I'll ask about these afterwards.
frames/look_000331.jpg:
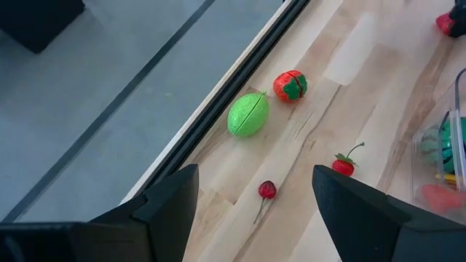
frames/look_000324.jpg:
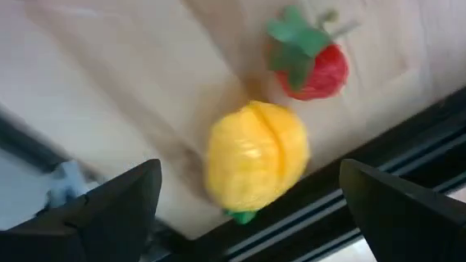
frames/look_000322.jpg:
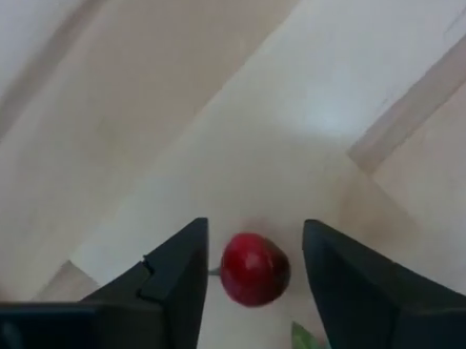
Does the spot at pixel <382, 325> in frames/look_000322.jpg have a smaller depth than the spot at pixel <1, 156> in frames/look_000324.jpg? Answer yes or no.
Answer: Yes.
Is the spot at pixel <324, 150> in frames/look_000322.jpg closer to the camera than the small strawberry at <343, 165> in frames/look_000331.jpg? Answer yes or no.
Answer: Yes.
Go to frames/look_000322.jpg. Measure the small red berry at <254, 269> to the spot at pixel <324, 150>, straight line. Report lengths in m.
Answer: 0.045 m.
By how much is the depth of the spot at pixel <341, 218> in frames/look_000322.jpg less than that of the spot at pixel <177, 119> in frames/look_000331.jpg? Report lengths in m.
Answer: 1.287 m.
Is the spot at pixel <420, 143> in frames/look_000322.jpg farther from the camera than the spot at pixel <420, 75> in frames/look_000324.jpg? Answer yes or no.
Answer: No.
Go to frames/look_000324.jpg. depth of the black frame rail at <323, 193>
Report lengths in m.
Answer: 0.173 m.
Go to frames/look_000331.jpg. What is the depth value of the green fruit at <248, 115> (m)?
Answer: 0.312 m.
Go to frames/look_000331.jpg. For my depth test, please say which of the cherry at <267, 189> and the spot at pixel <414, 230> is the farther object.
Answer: The cherry at <267, 189>.
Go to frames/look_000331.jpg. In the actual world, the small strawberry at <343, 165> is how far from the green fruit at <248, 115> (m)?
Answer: 0.132 m.
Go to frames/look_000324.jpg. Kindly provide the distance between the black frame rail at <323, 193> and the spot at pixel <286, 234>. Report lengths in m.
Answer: 0.042 m.
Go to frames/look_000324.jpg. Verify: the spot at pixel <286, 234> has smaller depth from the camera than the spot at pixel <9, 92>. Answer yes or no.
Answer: No.
